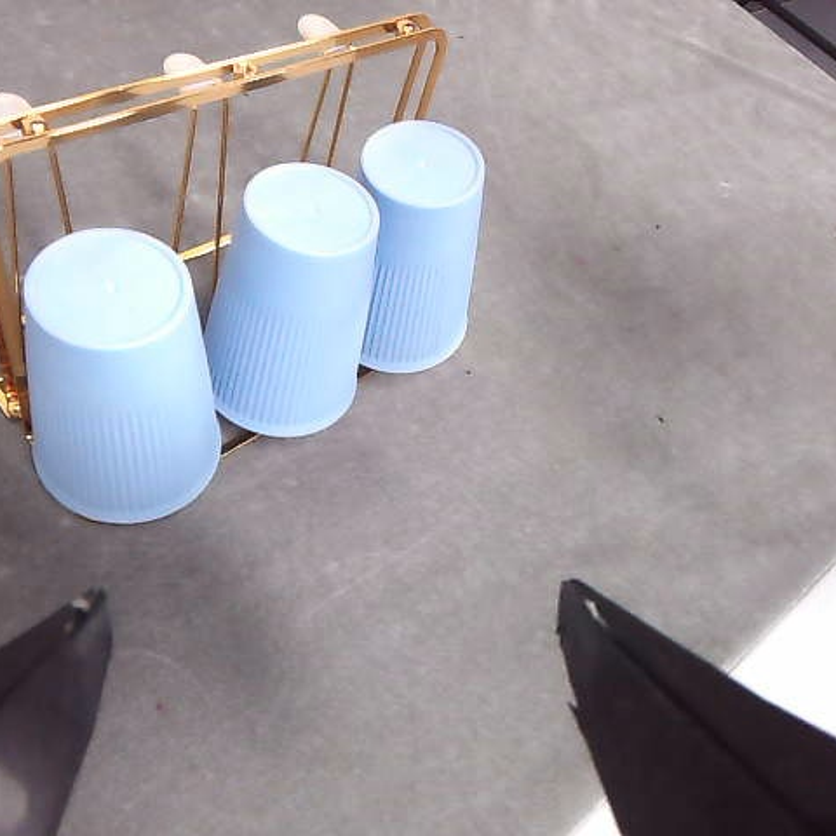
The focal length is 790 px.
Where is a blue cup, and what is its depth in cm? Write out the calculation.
Location: (117, 364)
Endpoints: (28, 380), (208, 370)
Size in pixels = √((208 − 28)² + (380 − 370)²) = 180 px
Physical size ≈ 6.8 cm
Depth = focal length × physical size / size in pixels = 790 × 6.8 / 180 = 29.8 cm
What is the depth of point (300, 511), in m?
0.41
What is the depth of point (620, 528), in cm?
45.4
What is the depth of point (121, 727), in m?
0.34
